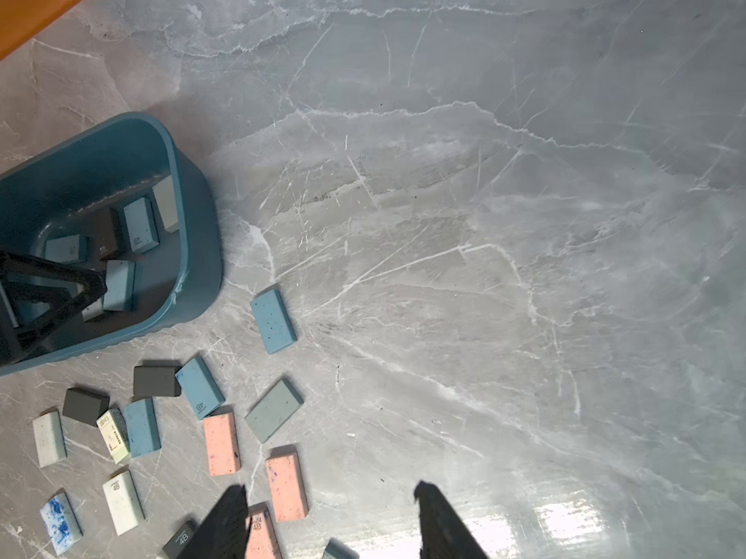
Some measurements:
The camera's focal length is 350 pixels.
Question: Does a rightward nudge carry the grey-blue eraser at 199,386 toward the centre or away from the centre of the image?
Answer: toward the centre

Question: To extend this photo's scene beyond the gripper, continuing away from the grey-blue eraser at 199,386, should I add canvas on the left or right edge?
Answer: right

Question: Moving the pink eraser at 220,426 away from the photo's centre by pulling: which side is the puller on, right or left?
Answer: left

